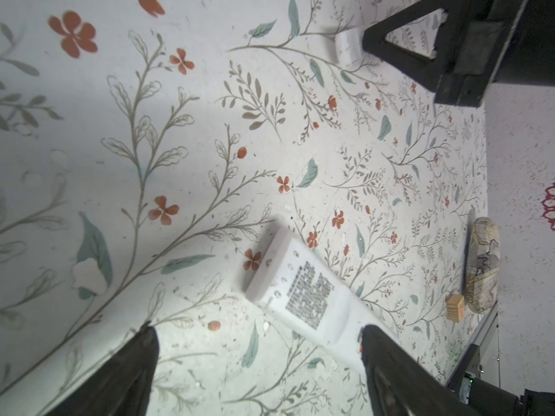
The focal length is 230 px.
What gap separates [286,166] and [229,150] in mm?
47

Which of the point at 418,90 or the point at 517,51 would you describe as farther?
the point at 418,90

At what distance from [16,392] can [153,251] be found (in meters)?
0.067

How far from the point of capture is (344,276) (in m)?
0.216

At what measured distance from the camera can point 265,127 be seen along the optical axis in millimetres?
157

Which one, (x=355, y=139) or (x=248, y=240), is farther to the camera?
(x=355, y=139)

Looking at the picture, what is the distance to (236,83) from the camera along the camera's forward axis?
0.470 feet

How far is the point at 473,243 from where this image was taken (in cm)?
43.8

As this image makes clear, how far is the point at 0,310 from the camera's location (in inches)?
3.15

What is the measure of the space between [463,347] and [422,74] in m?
0.465

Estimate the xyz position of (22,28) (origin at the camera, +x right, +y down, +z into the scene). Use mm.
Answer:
(-99, -65, 83)

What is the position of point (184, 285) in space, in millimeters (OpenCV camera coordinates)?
(-51, 39, 124)

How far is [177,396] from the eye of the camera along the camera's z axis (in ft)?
0.400

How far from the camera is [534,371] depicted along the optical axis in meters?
0.593

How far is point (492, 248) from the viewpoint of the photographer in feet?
1.397

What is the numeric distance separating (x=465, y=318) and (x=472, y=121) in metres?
0.350

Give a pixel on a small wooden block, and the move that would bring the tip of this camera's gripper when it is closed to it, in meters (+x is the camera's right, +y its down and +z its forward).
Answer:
[456, 306], offset (0.278, 0.090, 0.280)

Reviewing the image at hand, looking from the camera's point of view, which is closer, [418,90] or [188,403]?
[188,403]
